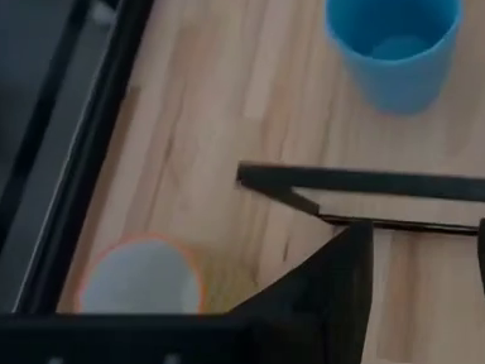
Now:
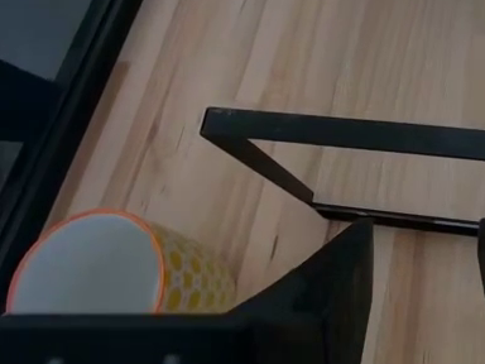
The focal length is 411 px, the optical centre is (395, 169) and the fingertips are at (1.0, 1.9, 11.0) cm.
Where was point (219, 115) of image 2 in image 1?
[251, 170]
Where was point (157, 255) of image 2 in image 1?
[195, 272]
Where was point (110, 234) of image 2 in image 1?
[151, 255]
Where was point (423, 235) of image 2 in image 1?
[417, 235]
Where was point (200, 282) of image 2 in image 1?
[228, 287]
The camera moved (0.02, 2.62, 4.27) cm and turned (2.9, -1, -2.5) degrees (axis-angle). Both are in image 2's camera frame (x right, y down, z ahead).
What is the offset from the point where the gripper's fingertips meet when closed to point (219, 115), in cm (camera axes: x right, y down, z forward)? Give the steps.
Same point in image 1: (251, 170)
Lens distortion: small
With the camera's turn undone = (251, 170) rotated by (-2.9, 1, 2.5) degrees = (259, 185)
Shift in y = 185 - 115 = 70 px
Pixels from centre = 185 - 169 = 16 px
Depth = (focal length · move down - pixels from centre · move ahead) / shift = (411 · 2.62 - 16 · 4.27) / 70 = (1076.82 - 68.32) / 70 = 1008.5 / 70 = 14.4 cm
Right of the camera = (x - centre x) · depth / focal length = (219 - 395) · 14.4 / 411 = -6.2 cm
Down from the camera = (y - centre y) · depth / focal length = (115 - 169) · 14.4 / 411 = -1.9 cm
Offset = (right, down, depth) - fingertips = (-6.2, -1.9, 14.4) - (1.0, 1.9, 11.0) = (-7.2, -3.8, 3.4) cm
Between the fingers? no
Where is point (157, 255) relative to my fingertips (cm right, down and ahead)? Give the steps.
Same point in image 1: (195, 272)
Lens distortion: small
With the camera's turn undone = (195, 272) rotated by (-2.9, 1, 2.5) degrees = (196, 285)
Shift in x = 196 - 157 = 39 px
Pixels from centre = 196 - 395 = -199 px
Depth = (focal length · move right - pixels from centre · move ahead) / shift = (411 · 0.02 - (-199) · 4.27) / 39 = (8.22 - (-849.73)) / 39 = 857.95 / 39 = 22.0 cm
Right of the camera ≈ -12.9 cm
Down from the camera ≈ 4.7 cm
Offset = (right, down, depth) - fingertips = (-12.9, 4.7, 22.0) - (1.0, 1.9, 11.0) = (-13.9, 2.8, 11.0) cm
Between the fingers? no
